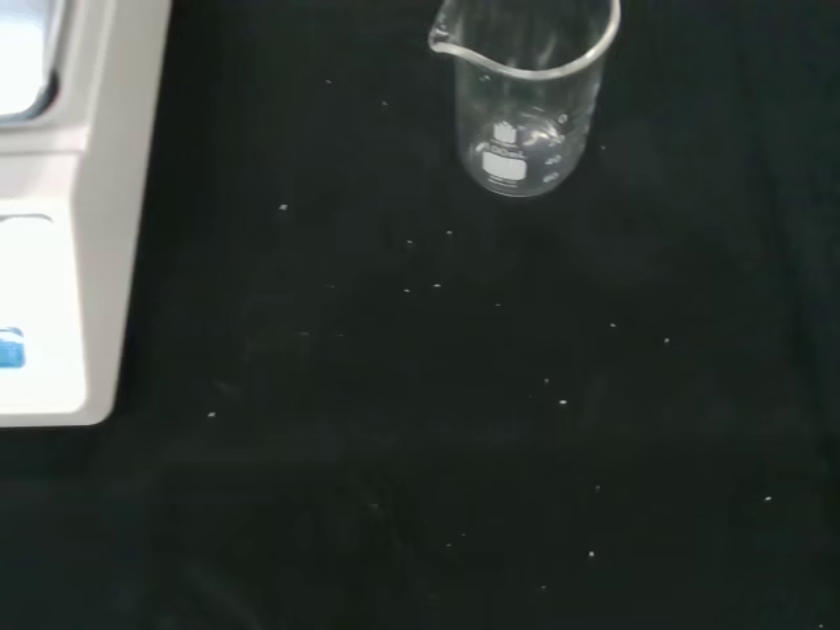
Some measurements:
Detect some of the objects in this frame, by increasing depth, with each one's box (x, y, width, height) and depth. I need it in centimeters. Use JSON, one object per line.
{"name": "clear glass beaker", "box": [429, 0, 192, 197], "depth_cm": 25.6}
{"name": "white digital scale", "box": [0, 0, 169, 427], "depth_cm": 28.0}

